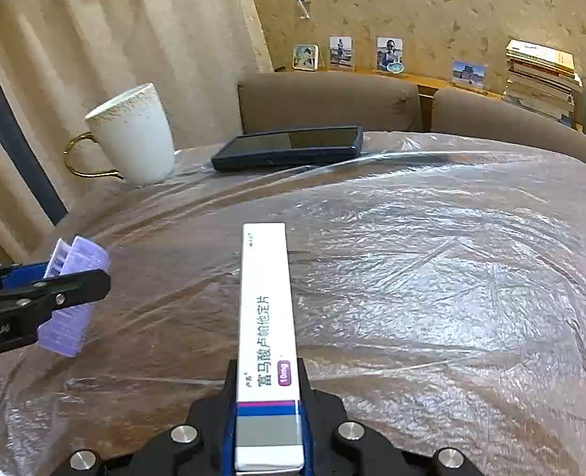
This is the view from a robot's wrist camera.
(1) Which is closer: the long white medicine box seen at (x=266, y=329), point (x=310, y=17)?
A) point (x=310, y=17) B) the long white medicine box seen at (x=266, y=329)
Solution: B
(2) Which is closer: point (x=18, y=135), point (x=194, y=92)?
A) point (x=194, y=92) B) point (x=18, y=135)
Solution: B
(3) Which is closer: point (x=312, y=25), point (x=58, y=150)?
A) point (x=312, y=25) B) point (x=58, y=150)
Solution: B
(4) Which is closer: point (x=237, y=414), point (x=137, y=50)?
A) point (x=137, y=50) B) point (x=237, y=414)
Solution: B
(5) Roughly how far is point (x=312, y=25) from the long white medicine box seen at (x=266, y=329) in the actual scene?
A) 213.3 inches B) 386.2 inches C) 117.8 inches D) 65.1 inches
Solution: D
